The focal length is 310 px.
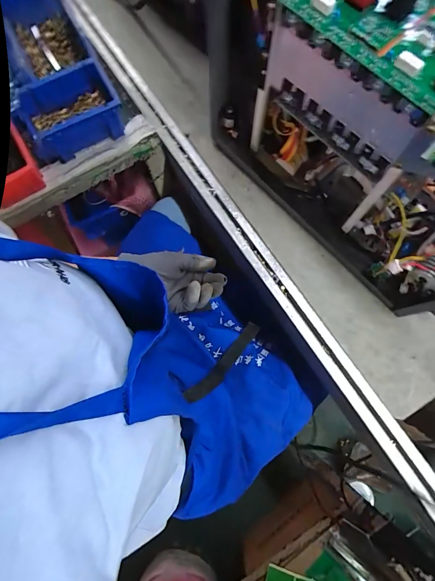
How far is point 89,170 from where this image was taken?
21.44 inches

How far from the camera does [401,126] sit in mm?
327

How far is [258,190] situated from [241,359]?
310mm

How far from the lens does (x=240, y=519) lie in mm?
1037

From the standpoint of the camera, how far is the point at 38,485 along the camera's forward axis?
149 mm

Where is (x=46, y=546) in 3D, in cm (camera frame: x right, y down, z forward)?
(-7.8, 11.7, 14.0)

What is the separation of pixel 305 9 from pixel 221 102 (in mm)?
212

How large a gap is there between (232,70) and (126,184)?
0.364 m

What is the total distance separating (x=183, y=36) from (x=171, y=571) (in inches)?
53.55

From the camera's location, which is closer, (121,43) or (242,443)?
(242,443)

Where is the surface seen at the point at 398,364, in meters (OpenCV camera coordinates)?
(0.276, 0.113, 0.467)

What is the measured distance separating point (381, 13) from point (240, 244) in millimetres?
319

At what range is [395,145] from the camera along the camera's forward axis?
346 millimetres

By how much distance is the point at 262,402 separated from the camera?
526 millimetres

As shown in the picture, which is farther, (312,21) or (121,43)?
(121,43)

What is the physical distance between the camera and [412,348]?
1.563ft

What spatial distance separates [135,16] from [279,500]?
1.400m

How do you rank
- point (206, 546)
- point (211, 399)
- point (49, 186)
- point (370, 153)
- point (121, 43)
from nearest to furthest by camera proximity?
point (370, 153), point (211, 399), point (49, 186), point (121, 43), point (206, 546)

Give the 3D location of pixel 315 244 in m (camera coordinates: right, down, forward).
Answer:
(0.167, -0.078, 0.521)

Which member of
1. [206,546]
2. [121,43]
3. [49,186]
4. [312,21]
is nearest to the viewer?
[312,21]

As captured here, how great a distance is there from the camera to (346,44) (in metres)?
0.311

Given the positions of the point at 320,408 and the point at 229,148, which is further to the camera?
the point at 320,408

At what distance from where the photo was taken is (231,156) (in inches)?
21.85
